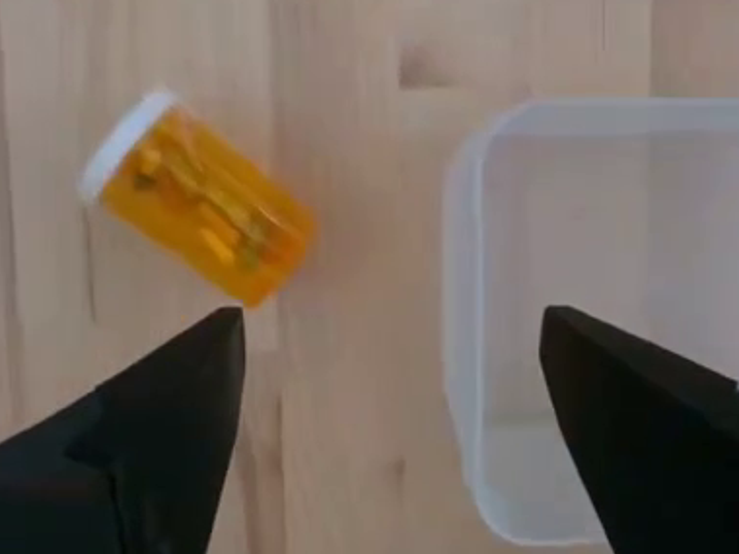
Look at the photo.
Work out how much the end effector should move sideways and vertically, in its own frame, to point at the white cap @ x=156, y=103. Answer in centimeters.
left: 6.4, up: 2.5

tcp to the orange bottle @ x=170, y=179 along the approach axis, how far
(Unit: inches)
3.4

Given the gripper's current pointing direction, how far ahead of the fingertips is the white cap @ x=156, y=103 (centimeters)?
9.3

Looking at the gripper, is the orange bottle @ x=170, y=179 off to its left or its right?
left

